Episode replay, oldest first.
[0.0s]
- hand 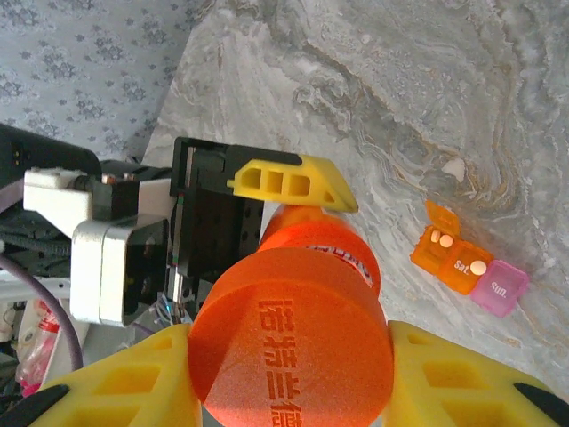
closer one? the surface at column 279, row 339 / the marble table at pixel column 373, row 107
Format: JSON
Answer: {"result": "surface at column 279, row 339"}
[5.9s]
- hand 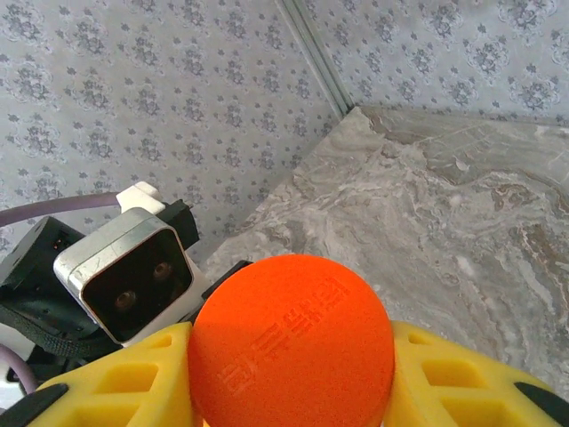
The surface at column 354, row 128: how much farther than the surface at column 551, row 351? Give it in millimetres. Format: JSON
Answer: {"result_mm": 430}
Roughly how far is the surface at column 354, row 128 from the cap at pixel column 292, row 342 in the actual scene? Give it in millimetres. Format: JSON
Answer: {"result_mm": 730}
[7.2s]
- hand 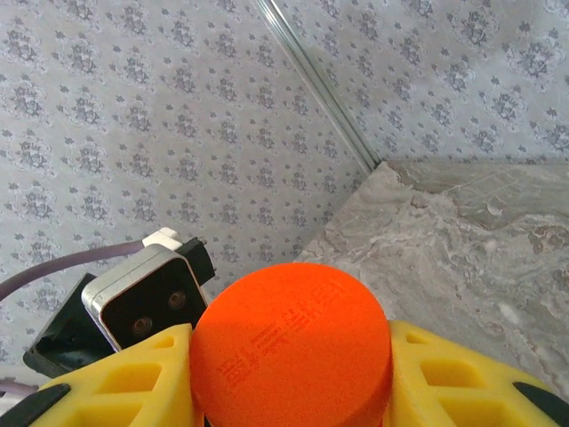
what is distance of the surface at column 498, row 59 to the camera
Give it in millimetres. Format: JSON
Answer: {"result_mm": 483}
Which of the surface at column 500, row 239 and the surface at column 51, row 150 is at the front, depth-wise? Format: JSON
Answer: {"result": "surface at column 500, row 239"}
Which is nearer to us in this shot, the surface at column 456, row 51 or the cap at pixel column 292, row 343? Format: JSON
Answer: {"result": "cap at pixel column 292, row 343"}
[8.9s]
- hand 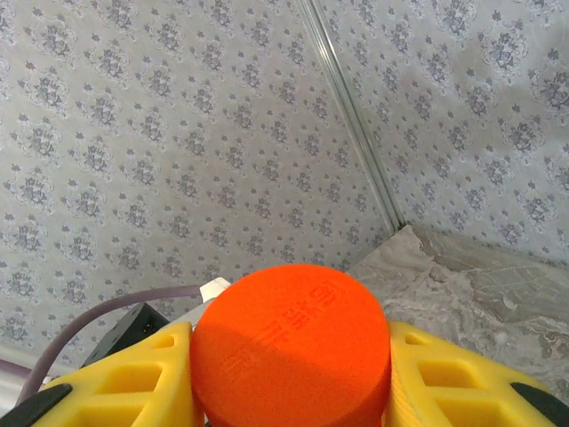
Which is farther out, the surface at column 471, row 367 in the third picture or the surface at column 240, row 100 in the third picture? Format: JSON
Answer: {"result": "surface at column 240, row 100 in the third picture"}
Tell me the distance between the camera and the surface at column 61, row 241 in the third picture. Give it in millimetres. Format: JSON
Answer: {"result_mm": 624}
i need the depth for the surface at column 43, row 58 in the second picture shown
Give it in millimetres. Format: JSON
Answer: {"result_mm": 541}
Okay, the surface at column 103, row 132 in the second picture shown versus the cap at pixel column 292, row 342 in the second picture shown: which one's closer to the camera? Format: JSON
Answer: {"result": "cap at pixel column 292, row 342 in the second picture shown"}
